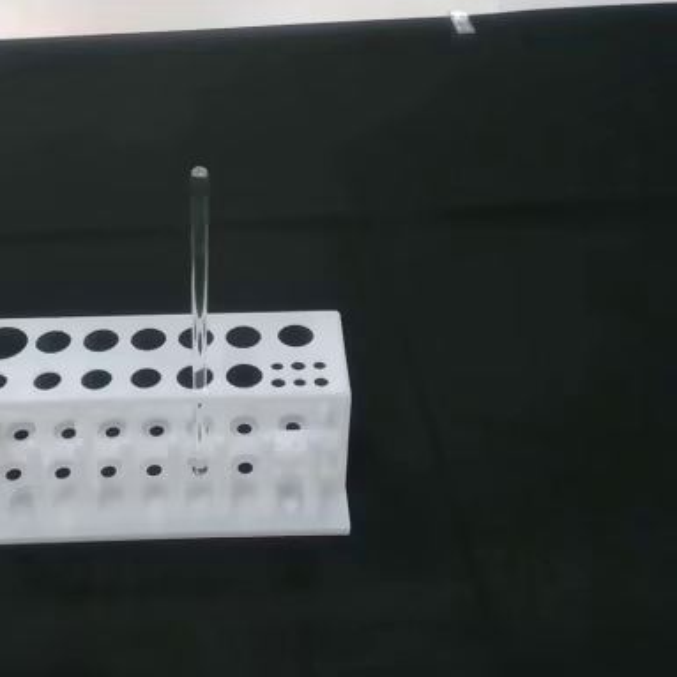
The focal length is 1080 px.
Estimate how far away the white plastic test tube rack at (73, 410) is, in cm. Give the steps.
True span ≈ 13.1 cm
Edges: (147, 317), (153, 537)
Apparent span = √((153 - 147)² + (537 - 317)²) = 220 px
Depth = focal length × true span / apparent span = 1080 × 13.1 / 220 = 64.3 cm
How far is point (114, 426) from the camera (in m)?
0.639
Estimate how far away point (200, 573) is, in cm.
62.3
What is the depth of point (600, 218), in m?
0.884
